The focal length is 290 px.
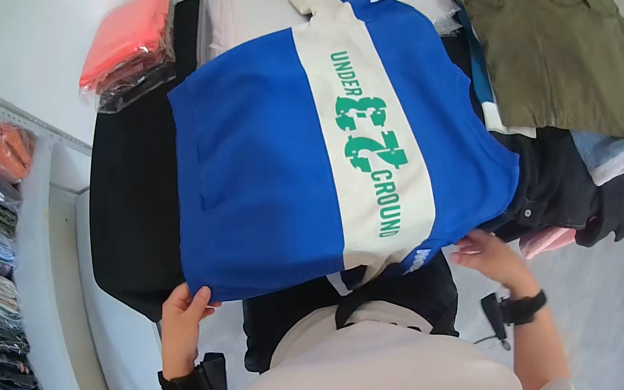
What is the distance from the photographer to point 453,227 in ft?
1.22

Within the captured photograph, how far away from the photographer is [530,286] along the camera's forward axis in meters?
0.30

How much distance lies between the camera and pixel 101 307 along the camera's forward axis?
0.89 m

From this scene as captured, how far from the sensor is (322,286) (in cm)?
60.2

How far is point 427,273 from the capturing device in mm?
498

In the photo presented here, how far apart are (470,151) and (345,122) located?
0.17m

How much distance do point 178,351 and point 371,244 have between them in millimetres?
285

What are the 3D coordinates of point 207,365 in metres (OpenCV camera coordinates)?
(-0.141, 0.221, 0.320)

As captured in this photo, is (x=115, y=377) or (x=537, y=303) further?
(x=115, y=377)

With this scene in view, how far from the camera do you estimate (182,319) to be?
0.32 meters

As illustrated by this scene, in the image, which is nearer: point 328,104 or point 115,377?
point 328,104

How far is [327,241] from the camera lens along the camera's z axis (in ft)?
1.20

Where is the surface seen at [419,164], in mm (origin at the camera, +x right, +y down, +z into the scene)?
(137, -42, 354)

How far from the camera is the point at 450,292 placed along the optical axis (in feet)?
1.63

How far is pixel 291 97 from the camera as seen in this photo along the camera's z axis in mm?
394

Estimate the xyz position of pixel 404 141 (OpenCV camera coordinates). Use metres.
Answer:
(0.121, -0.072, 0.368)

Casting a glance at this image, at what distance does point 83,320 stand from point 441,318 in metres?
1.42

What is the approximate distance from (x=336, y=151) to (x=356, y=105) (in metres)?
0.08

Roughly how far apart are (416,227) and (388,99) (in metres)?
0.18

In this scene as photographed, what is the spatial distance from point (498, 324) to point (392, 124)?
329 mm
